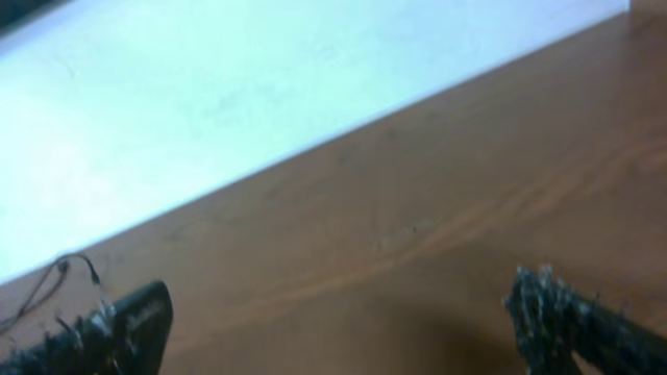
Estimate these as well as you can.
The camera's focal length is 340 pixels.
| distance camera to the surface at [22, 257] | 71.2 cm. |
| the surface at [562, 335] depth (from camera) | 7.5 cm. |
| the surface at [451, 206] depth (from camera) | 38.4 cm. |
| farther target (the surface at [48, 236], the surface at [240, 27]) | The surface at [48, 236]. |
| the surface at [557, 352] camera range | 8.1 cm. |
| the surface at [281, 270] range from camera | 41.3 cm. |
